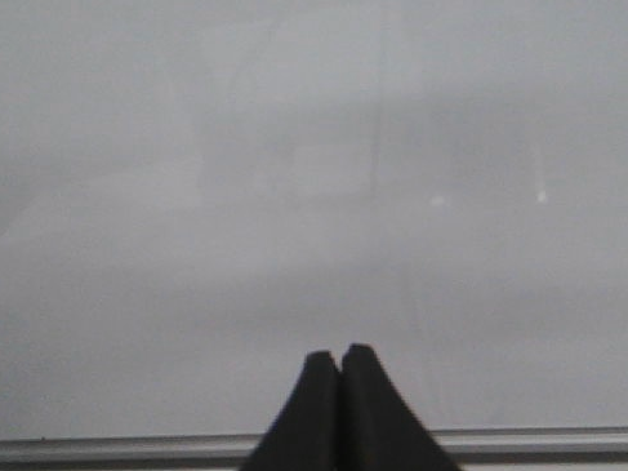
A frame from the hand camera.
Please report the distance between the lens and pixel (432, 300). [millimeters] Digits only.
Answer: 286
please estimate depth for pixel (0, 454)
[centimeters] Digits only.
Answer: 41.0
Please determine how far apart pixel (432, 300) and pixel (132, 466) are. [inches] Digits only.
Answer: 9.8
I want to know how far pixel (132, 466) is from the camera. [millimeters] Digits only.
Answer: 419
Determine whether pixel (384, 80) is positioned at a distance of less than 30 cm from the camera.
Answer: yes
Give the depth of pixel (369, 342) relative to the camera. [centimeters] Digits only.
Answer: 31.1
